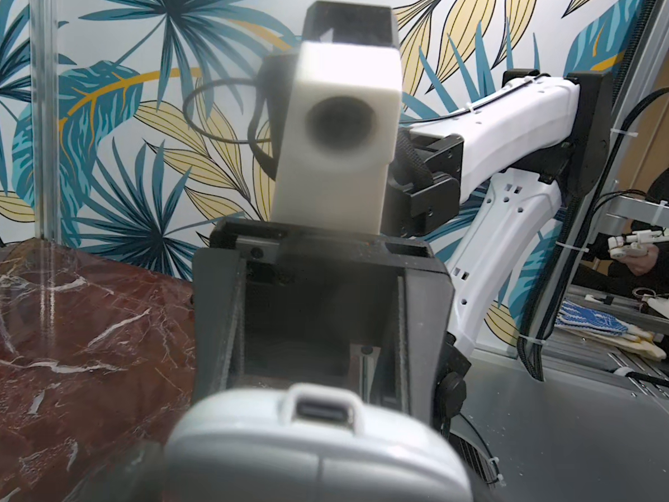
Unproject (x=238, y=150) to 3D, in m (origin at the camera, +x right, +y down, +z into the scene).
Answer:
(-0.188, -0.182, 0.703)

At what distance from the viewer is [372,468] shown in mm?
55

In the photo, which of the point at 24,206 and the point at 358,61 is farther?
the point at 24,206

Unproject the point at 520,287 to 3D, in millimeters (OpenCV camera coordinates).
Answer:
(334, 61, 743)

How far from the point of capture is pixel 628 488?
1.688 ft

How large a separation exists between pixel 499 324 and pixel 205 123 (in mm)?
671

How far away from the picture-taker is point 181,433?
2.28 inches

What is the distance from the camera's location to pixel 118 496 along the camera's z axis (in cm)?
7.0

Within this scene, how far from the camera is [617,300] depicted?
3.853 ft

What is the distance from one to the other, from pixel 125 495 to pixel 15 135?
87.3 centimetres

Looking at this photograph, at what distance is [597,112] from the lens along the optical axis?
392mm

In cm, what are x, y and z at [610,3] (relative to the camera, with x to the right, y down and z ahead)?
(39.8, -34.2, 60.0)

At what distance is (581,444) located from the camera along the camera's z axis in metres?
0.571

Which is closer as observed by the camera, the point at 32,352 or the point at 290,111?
the point at 290,111

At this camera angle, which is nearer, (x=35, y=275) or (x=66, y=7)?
(x=35, y=275)

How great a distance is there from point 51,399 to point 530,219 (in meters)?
0.557

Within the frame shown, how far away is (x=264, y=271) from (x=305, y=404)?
98 mm

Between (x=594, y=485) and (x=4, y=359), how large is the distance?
737 mm

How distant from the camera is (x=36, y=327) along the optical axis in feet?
1.587

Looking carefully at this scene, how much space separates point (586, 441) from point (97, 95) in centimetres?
99.7

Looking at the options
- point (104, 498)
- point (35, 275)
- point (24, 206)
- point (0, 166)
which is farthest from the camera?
point (24, 206)

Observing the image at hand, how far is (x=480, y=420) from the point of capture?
56.3 centimetres

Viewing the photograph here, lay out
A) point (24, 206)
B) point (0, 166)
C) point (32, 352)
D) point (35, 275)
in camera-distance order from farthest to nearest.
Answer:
point (24, 206) > point (0, 166) > point (35, 275) > point (32, 352)
